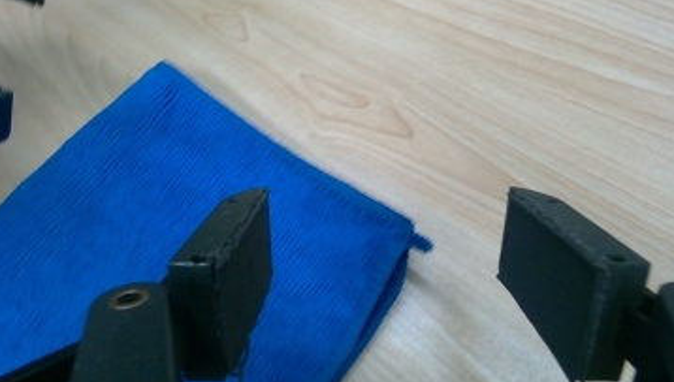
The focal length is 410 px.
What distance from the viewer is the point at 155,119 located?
0.576 feet

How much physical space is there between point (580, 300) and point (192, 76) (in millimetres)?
189

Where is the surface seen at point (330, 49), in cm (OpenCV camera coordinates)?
(-0.3, -6.9, 20.0)

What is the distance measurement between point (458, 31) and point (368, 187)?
3.75 inches

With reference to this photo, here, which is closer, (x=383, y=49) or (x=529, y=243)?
(x=529, y=243)

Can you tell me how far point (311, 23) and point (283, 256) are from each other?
0.408 ft

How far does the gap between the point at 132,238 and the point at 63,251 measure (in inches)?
1.11

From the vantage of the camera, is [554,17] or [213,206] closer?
[213,206]

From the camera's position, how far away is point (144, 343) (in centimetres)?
5.7

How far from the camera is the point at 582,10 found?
19.6 centimetres

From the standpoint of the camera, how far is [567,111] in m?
0.17

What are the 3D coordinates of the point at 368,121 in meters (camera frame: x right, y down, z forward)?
(0.014, -0.031, 0.180)

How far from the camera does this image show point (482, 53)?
0.624 ft

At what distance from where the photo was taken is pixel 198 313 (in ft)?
0.23

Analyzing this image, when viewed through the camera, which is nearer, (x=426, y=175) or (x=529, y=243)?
(x=529, y=243)

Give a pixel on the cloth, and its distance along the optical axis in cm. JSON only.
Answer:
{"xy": [96, 228], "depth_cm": 16.8}

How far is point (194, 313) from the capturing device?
6.9cm

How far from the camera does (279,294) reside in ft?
0.48
